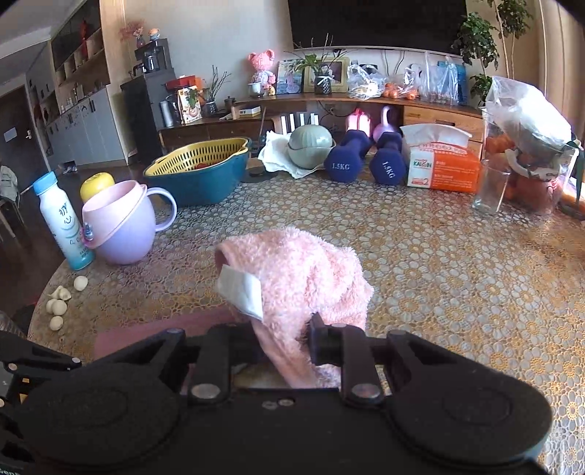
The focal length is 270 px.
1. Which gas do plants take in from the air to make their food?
Carbon dioxide
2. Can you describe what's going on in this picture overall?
A black gripper is holding up a fluffy pink cloth over a table with a speckled, mosaic-like surface. Around the table are assorted household things, including a lilac jug, a basin, dumbbells and a packet of wipes or tissues. Behind it is a room with a wooden sideboard, plants and a dark screen on the wall.
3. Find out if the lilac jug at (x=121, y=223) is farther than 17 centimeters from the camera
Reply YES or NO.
YES
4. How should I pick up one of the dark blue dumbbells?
Grip it firmly around the middle handle and lift it steadily, since it may be heavy.
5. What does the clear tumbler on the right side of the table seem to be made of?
Clear glass or plastic
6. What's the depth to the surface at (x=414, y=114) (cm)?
129.9
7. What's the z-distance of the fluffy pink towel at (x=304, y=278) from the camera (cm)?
11.9
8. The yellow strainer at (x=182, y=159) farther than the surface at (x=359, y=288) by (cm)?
37.9
